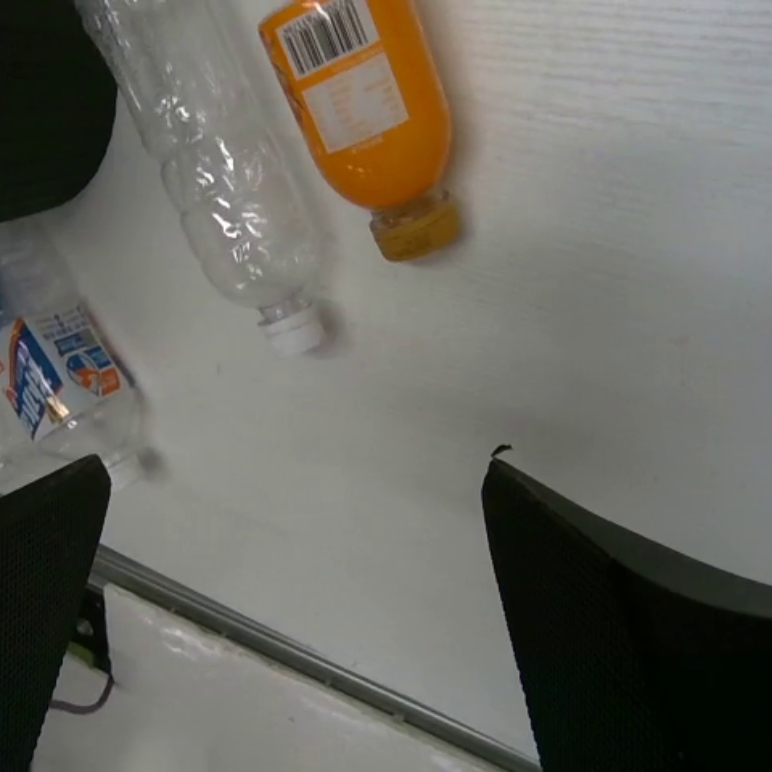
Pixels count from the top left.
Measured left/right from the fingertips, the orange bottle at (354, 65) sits 1.8 centimetres to the right.
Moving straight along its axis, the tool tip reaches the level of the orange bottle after 17.4 centimetres.
